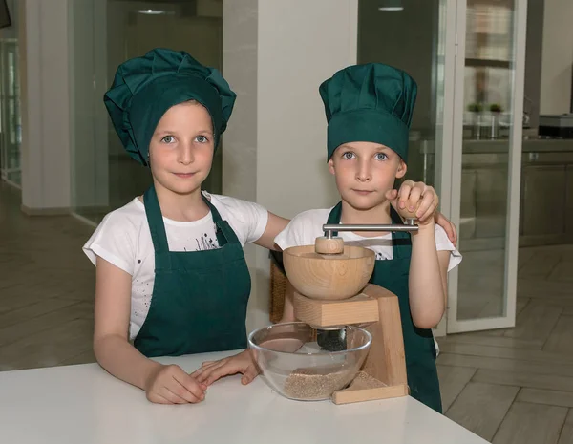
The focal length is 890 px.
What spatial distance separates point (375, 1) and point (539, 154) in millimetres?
3734

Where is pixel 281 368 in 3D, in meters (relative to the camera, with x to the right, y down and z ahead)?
(-0.01, 0.21, 1.30)

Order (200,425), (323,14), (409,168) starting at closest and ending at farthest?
(200,425) < (323,14) < (409,168)

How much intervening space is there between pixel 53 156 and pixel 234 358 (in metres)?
7.14

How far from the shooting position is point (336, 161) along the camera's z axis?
166 cm

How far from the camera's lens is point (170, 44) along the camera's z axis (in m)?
5.45

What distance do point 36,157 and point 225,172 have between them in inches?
207

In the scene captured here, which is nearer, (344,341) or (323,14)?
(344,341)

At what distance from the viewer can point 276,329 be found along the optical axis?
138 centimetres

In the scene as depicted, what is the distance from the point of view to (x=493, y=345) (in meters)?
4.15

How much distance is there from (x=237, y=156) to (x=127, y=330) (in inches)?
69.7

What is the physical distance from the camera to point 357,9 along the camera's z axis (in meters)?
3.43

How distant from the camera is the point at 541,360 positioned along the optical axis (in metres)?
3.88

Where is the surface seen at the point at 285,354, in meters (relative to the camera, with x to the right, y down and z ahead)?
(0.00, 0.19, 1.28)

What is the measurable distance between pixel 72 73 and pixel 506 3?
485cm

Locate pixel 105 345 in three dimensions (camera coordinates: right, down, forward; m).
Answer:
(-0.32, 0.22, 1.57)

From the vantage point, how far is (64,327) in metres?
4.30

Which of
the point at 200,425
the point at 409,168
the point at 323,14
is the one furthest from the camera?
the point at 409,168

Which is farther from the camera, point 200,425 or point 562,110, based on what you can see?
point 562,110

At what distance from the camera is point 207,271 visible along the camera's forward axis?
1.77 m

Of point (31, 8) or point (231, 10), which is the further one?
point (31, 8)

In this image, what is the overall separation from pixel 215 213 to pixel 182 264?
0.73ft

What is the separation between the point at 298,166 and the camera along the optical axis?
10.8ft
